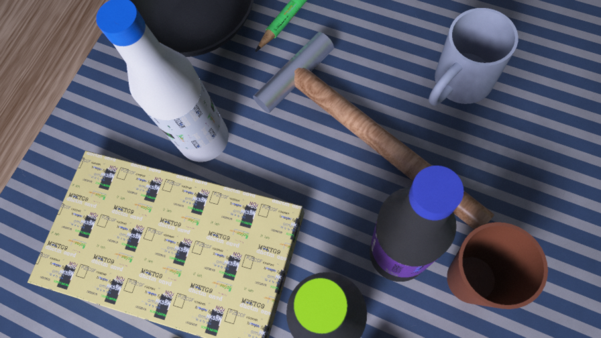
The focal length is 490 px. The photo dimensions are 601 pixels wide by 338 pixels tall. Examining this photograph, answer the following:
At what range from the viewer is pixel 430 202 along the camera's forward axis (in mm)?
292

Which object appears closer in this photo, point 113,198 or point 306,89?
point 113,198

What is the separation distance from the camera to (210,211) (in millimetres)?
510

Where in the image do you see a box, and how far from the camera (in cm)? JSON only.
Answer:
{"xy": [170, 249], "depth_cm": 50.1}

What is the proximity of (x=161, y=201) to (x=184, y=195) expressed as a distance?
2.5 centimetres

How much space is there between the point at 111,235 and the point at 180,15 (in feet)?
0.959

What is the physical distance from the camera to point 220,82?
23.47 inches

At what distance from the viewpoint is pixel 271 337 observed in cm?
49.6

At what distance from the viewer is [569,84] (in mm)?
556

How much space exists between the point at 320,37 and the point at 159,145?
0.226 metres

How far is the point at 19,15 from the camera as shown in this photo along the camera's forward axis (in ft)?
4.722

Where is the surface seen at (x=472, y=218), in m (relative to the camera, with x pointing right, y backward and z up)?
(0.172, -0.495, -0.050)

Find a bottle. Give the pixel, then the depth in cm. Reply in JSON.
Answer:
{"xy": [164, 84], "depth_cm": 41.6}

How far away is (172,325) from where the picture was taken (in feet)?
1.563

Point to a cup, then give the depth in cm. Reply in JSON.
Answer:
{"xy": [498, 267], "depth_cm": 47.9}

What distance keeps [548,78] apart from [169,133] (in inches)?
16.67

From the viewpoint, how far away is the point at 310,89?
1.825 ft

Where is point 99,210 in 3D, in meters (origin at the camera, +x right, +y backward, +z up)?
(-0.212, -0.521, -0.044)

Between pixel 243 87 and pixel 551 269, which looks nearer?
pixel 551 269

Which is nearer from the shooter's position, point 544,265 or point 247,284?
point 544,265
